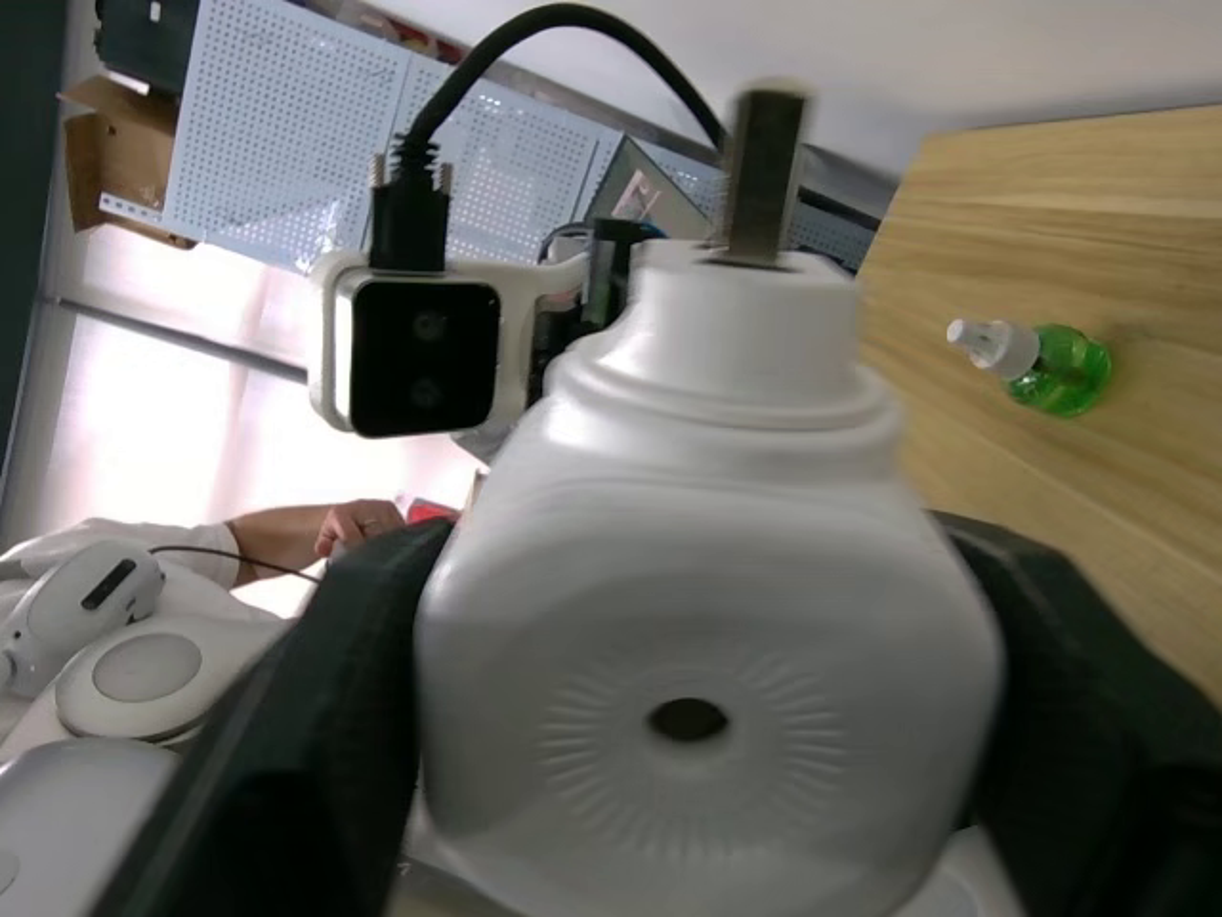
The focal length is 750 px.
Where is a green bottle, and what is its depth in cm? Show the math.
Pixel: (1054, 371)
Opposite edges: (1025, 405), (1030, 329)
Apparent size = sqrt((1030 - 1025)**2 + (405 - 329)**2) = 76 px
True size ~ 4.1 cm
Depth = focal length * true size / apparent size = 750 * 4.1 / 76 = 40.5 cm
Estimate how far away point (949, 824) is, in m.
0.077
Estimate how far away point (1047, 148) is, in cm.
46.3
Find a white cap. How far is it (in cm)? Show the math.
Pixel: (1003, 348)
Opposite edges: (948, 331), (1035, 360)
Apparent size = sqrt((1035 - 948)**2 + (360 - 331)**2) = 92 px
True size ~ 4.4 cm
Depth = focal length * true size / apparent size = 750 * 4.4 / 92 = 35.9 cm
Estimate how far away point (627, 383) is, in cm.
7.3
